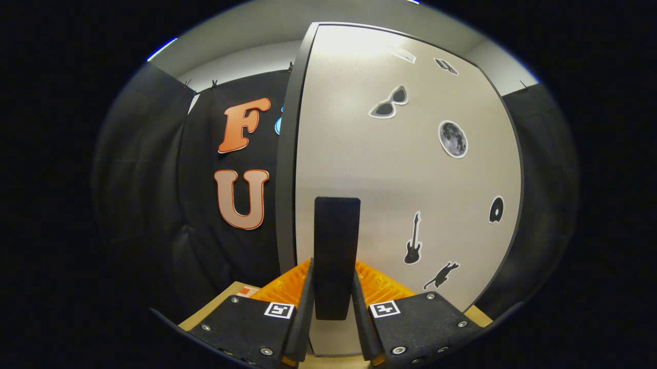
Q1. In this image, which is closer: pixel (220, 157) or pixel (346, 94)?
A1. Pixel (346, 94).

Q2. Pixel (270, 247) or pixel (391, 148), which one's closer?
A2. Pixel (391, 148).

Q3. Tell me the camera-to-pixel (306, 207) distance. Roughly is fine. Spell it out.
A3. Fifteen centimetres.

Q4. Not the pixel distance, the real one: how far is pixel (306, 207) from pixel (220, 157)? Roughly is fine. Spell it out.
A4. Seventy-eight centimetres.

